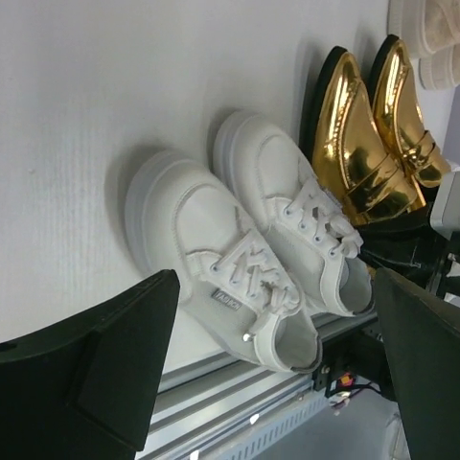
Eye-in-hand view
Does moving the chunky white sneaker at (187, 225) to where the sole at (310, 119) is mean moving it farther from the camera or closer to the camera? farther
Left or right: which way does the chunky white sneaker travel to reach the sole in this shot? right
In the image, does the chunky white sneaker appear up or down from the sole? down
